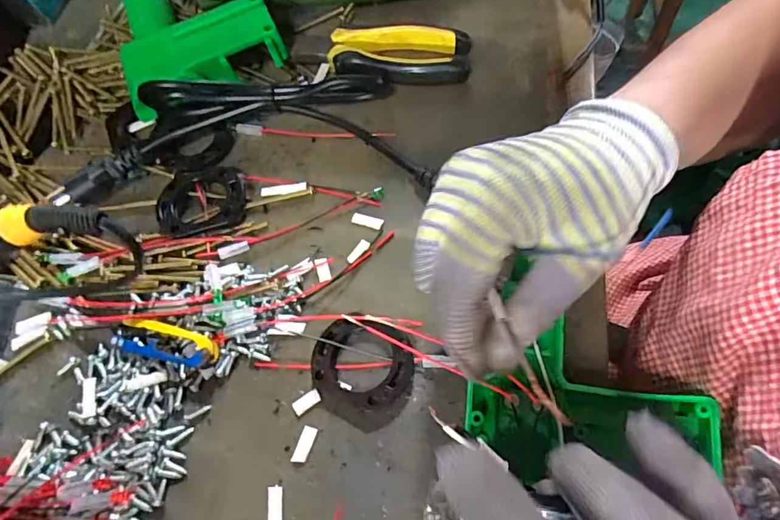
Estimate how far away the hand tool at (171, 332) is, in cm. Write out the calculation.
Edges: (122, 335), (220, 356)
Actual span parallel to the image plane: about 5.9 cm
Apparent span = sqrt((220 - 122)^2 + (356 - 335)^2) = 100 px
Focal length: about 470 px
Distance = focal length * actual span / apparent span = 470 * 5.9 / 100 = 27.7 cm
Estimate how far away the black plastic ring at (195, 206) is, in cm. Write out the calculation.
Edges: (157, 202), (247, 202)
Actual span parallel to the image plane: about 6.1 cm
Apparent span = 247 - 157 = 90 px
Distance = focal length * actual span / apparent span = 470 * 6.1 / 90 = 31.9 cm
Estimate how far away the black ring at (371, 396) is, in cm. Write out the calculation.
Edges: (310, 368), (415, 368)
Actual span parallel to the image plane: about 6.0 cm
Apparent span = 415 - 310 = 105 px
Distance = focal length * actual span / apparent span = 470 * 6.0 / 105 = 26.9 cm
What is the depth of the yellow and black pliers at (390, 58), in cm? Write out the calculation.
Edges: (327, 54), (471, 54)
Actual span parallel to the image plane: about 10.8 cm
Apparent span = 471 - 327 = 144 px
Distance = focal length * actual span / apparent span = 470 * 10.8 / 144 = 35.2 cm
